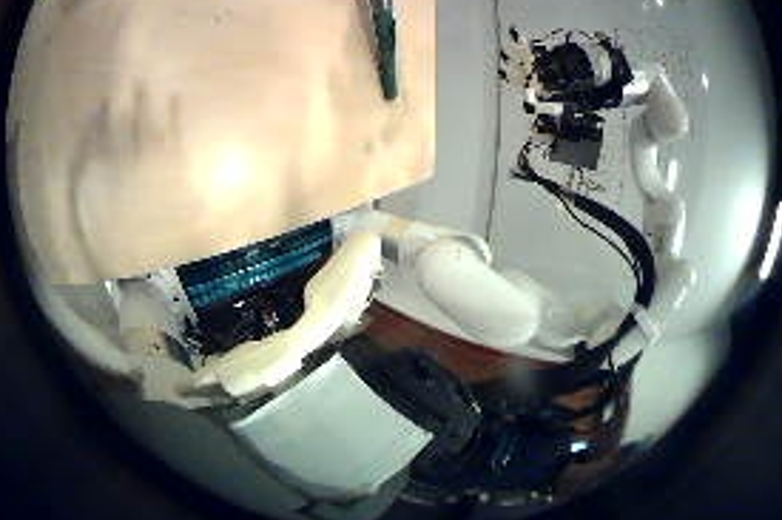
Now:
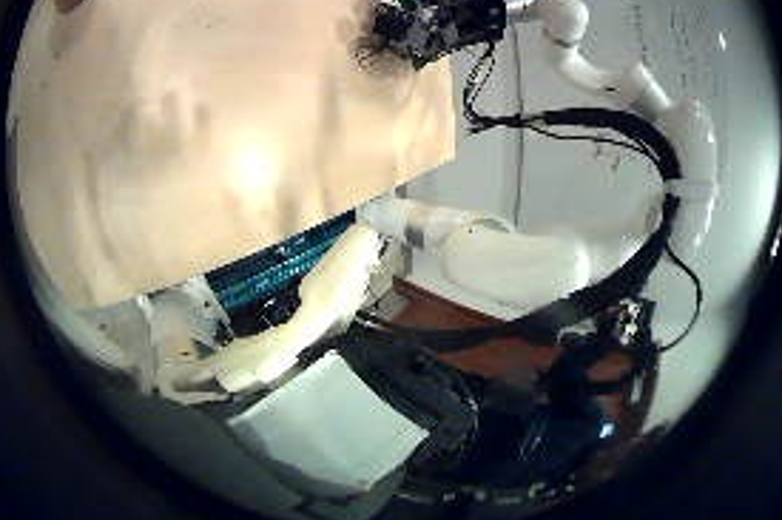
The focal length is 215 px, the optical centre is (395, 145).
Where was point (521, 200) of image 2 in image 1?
[493, 220]
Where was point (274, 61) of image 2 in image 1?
[271, 63]
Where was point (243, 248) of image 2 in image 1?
[218, 246]
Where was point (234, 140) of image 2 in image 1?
[222, 136]
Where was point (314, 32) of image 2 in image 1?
[312, 40]
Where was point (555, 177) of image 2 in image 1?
[528, 202]
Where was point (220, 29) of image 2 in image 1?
[223, 24]
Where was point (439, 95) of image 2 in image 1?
[422, 114]
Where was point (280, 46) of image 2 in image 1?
[278, 49]
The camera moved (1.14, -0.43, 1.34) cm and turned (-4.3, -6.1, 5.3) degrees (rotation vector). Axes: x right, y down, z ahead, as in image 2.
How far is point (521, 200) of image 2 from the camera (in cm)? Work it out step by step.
Match in image 1: (493, 220)
Lens distortion: too large to triangulate
Depth: about 104.3 cm
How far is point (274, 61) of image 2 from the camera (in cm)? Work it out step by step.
Match in image 1: (271, 63)
Lens distortion: too large to triangulate
Depth: about 27.9 cm
